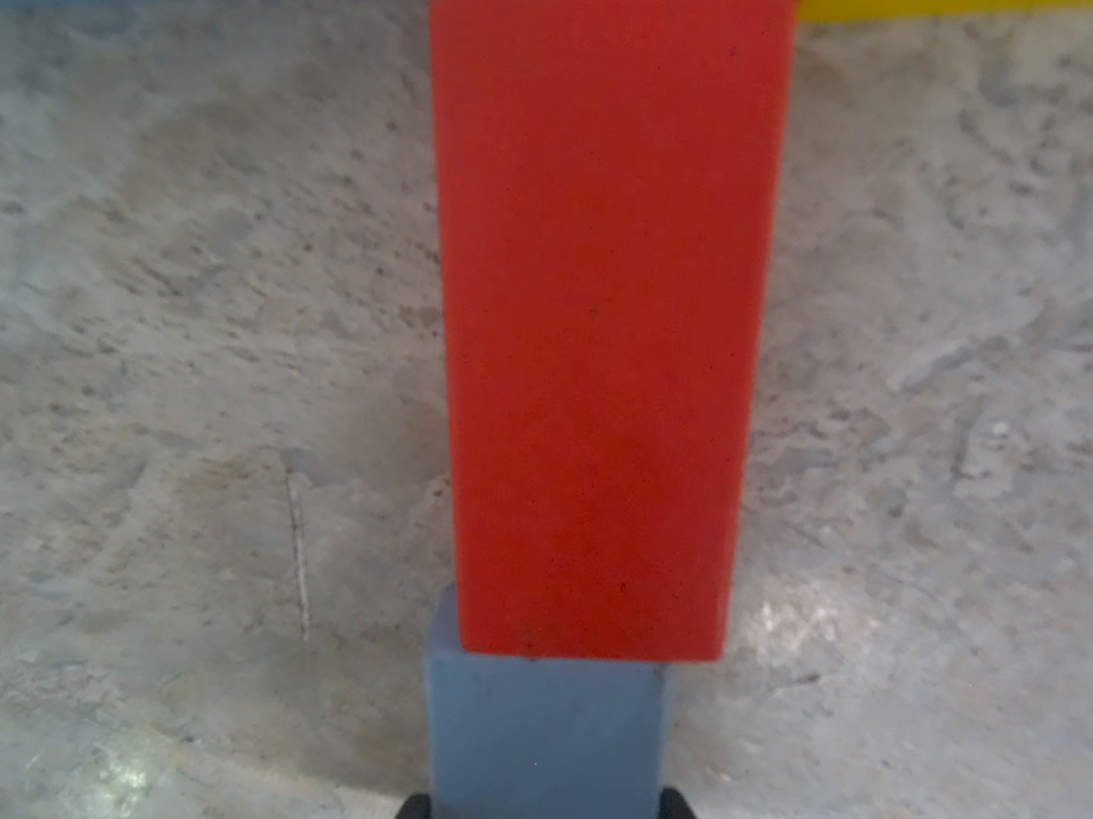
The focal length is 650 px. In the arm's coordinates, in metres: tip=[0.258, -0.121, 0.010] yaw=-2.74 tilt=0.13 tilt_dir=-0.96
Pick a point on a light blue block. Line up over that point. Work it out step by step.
Light blue block: pixel (544, 728)
Where the gripper would land: (547, 812)
Error right in the image: about 0.000 m
Error up in the image: about 0.024 m
Image right, in the arm's axes = (cos(yaw), sin(yaw)) = (cos(-2.74), sin(-2.74)) = (-0.920, -0.391)
Image up, in the arm's axes = (-sin(yaw), cos(yaw)) = (0.391, -0.920)
Move = error right * image right + error up * image up = 0.000 * (-0.920, -0.391) + 0.024 * (0.391, -0.920) = (0.009, -0.022) m
Goal = tip + move = (0.258, -0.121) + (0.009, -0.022) = (0.267, -0.143) m
Distance to move = sqrt(0.009^2 + (-0.022)^2) = 0.024 m
Lined up to begin with (within 0.02 m)? 0.024 >= 0.02, so no
